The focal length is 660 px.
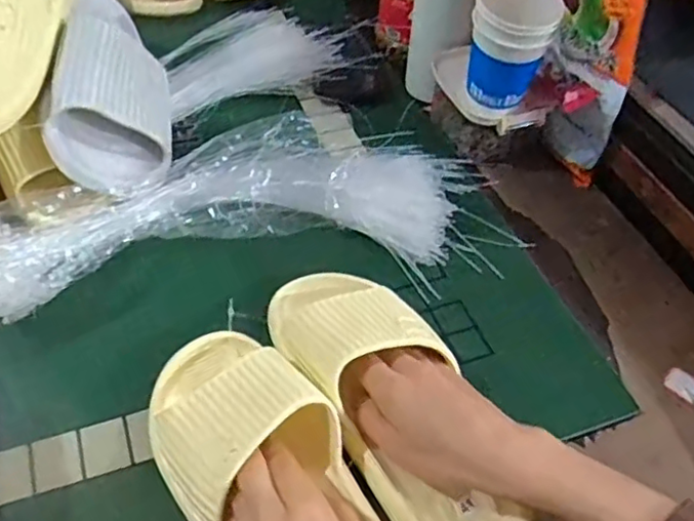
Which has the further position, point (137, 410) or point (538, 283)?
point (538, 283)

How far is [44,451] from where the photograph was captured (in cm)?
44.6

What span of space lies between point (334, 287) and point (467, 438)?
18.1cm

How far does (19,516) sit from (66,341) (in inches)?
5.43

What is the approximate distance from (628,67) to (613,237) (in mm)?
153

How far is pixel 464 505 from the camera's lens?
16.16 inches

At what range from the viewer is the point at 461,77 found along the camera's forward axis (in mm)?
659

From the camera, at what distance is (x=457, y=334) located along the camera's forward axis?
20.57 inches

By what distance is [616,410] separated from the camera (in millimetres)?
479

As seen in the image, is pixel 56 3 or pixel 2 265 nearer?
pixel 2 265

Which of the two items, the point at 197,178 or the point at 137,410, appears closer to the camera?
the point at 137,410

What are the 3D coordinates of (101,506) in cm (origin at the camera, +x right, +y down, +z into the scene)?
(-15.7, 15.9, 41.9)

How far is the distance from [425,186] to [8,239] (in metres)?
0.336

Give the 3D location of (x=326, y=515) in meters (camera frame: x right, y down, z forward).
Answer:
(-0.011, 0.138, 0.345)

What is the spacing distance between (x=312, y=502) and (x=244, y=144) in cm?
33.0

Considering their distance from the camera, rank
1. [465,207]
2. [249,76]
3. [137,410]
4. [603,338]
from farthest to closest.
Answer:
[249,76] > [465,207] > [603,338] > [137,410]

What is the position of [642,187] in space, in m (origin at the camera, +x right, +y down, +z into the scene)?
(0.274, -0.067, 0.606)

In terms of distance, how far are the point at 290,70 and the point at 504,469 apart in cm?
52.0

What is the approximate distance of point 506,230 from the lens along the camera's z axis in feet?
1.953

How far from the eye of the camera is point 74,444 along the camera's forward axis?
450mm

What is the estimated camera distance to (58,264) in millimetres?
495

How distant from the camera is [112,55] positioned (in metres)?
0.597

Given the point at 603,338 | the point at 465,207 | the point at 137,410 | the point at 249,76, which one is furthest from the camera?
the point at 249,76
